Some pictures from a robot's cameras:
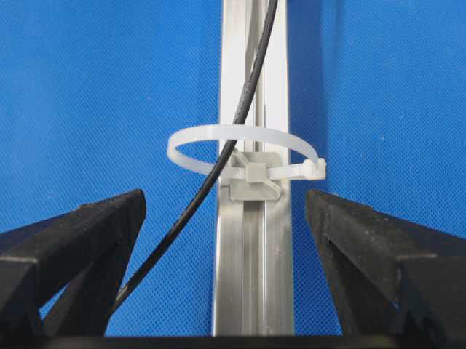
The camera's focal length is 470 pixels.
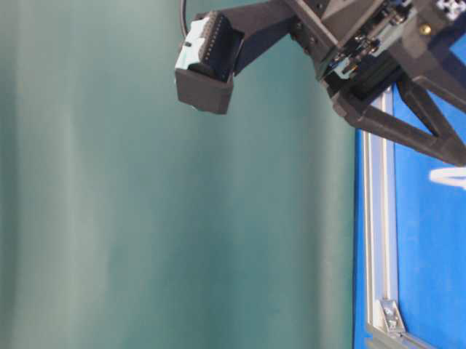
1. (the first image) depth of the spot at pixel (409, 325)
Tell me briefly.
I'd estimate 91 millimeters.
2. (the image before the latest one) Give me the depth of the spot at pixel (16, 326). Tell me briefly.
The depth is 84 millimeters.
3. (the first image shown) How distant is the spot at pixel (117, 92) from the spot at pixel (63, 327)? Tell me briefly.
140 millimeters
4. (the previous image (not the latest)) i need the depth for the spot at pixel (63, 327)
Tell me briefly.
I'd estimate 118 millimeters.
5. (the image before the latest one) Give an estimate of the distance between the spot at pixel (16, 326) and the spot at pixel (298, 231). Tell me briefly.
About 142 millimeters apart.
